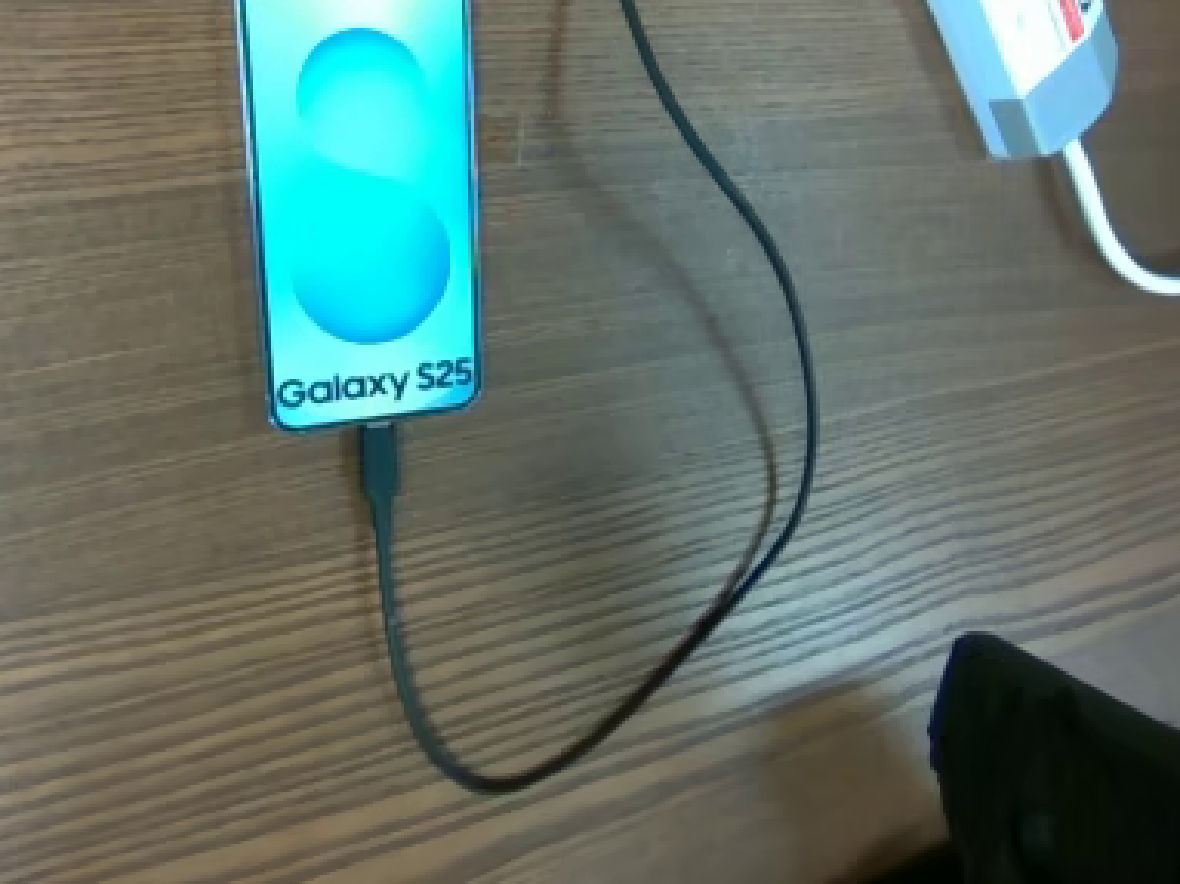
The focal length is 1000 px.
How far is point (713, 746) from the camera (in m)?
0.408
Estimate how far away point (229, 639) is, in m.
0.320
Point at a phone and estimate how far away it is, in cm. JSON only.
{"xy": [349, 1], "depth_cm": 29.3}
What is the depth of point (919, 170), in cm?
39.9
